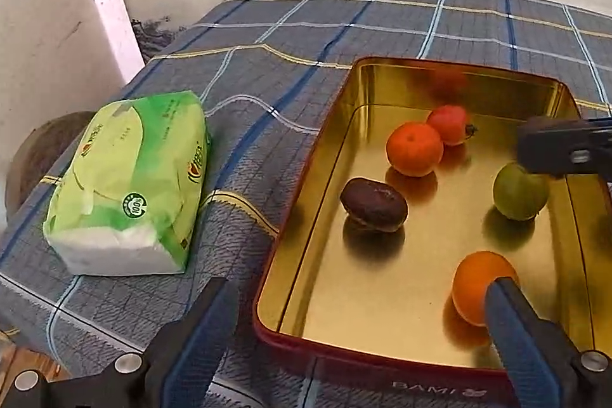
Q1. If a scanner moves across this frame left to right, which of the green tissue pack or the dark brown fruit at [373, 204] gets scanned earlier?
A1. the green tissue pack

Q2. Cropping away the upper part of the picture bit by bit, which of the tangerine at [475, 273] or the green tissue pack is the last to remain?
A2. the tangerine

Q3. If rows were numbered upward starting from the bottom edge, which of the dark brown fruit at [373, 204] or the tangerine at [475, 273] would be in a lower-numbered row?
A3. the tangerine

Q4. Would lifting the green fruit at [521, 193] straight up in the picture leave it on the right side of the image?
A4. yes

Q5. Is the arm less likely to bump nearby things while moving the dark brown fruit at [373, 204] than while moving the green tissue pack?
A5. yes

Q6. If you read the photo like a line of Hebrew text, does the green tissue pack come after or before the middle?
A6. after

